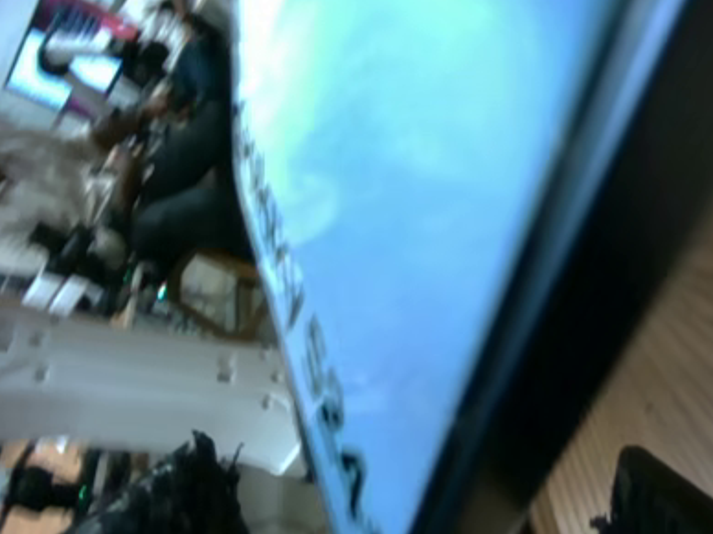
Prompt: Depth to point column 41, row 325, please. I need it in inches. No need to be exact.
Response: 12 in from the camera.

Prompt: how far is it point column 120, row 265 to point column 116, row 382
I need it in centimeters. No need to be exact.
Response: Around 173 cm.

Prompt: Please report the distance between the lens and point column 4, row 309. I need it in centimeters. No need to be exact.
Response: Looks like 32 cm.

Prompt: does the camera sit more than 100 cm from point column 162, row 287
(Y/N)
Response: Y

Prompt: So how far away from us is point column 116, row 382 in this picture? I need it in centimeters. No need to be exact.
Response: The depth is 32 cm.

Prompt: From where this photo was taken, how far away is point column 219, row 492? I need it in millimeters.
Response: Its depth is about 93 mm.

